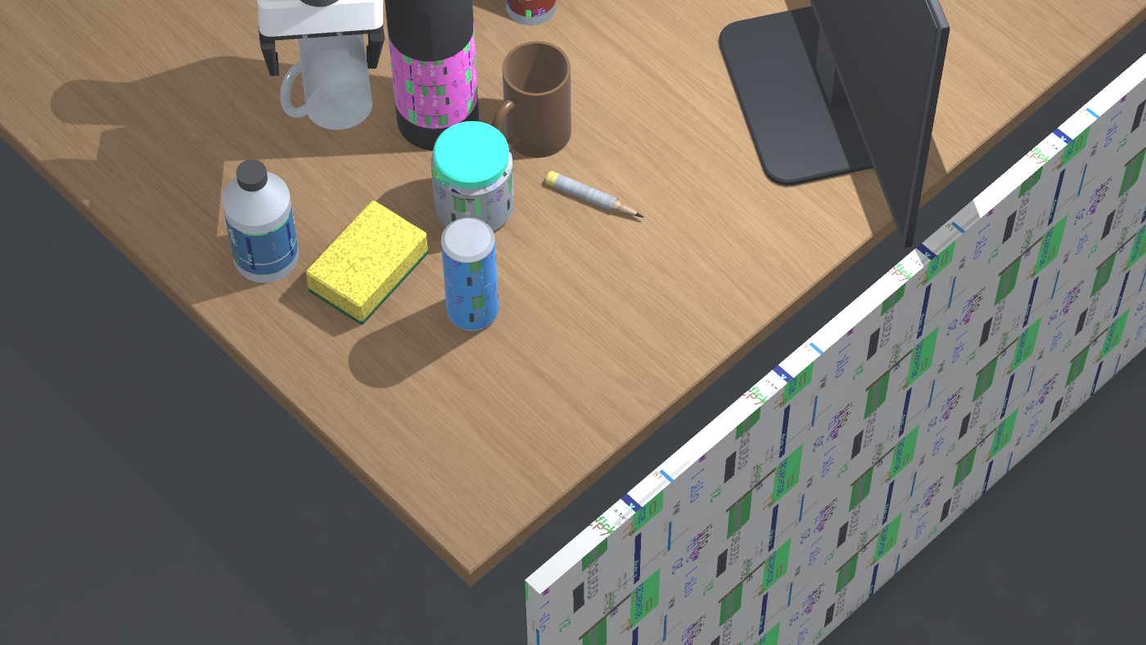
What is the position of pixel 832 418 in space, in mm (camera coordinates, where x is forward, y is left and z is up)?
(2819, -262, -97)

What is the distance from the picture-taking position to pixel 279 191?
2794mm

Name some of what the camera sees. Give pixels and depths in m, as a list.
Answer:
- bottle (260, 223): 2.788 m
- mug (331, 82): 2.736 m

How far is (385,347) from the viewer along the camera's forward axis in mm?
2834

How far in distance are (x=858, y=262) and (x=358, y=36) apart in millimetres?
1016

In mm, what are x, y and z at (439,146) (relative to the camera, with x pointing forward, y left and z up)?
(2844, 136, 179)

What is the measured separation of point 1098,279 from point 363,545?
933mm

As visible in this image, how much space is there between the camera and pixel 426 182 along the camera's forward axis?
2.942 m

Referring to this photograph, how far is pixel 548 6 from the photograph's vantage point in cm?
303.7

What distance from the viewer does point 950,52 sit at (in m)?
3.029

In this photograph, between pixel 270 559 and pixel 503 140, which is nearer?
pixel 503 140

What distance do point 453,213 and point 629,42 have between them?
315 millimetres

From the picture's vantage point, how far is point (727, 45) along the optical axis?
302.3cm

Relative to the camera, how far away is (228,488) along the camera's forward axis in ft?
11.266

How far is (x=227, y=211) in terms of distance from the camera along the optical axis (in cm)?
279.5

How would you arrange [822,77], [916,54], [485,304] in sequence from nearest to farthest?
[916,54] → [485,304] → [822,77]

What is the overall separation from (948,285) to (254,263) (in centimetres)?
70.3

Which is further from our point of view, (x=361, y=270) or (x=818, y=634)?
(x=818, y=634)
